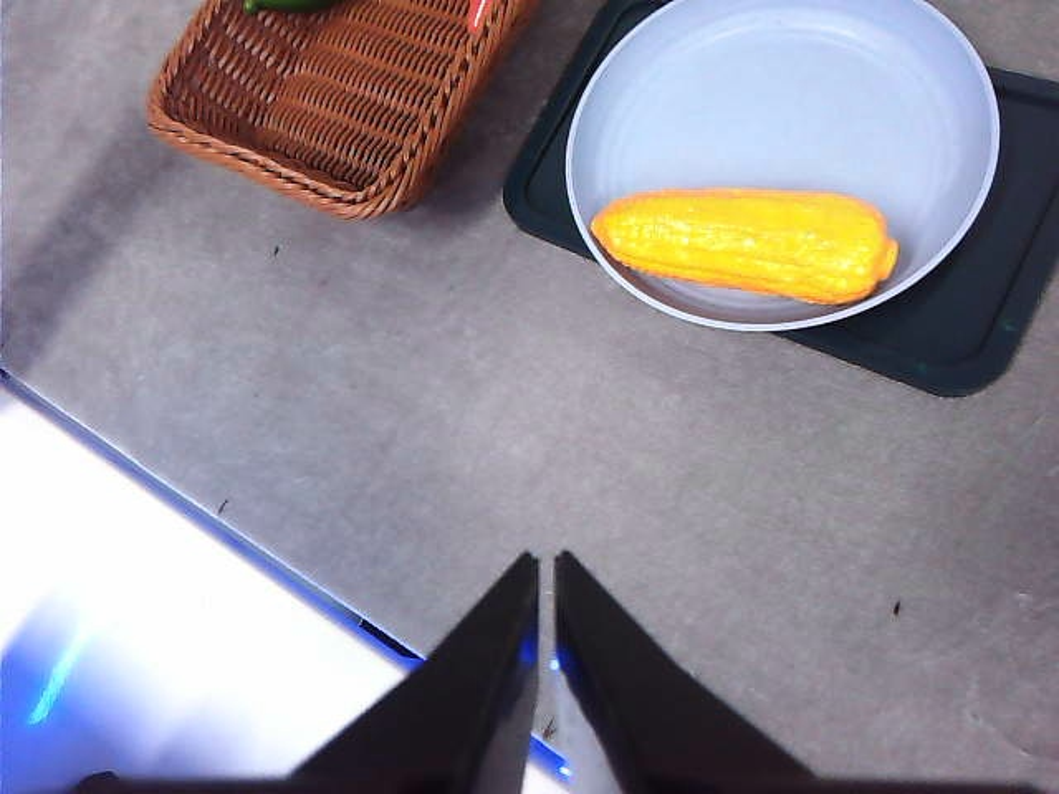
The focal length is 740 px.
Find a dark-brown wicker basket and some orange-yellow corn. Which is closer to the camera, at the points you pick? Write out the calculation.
Dark-brown wicker basket: pixel (330, 114), depth: about 46.9 cm
Orange-yellow corn: pixel (745, 242), depth: about 33.0 cm
Depths: 33.0 < 46.9
Closer: orange-yellow corn
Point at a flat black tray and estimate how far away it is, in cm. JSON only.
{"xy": [977, 316], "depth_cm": 33.9}
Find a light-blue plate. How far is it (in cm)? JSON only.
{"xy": [778, 81], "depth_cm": 39.6}
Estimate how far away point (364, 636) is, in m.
0.379
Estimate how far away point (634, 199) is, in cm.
35.8
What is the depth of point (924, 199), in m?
0.354
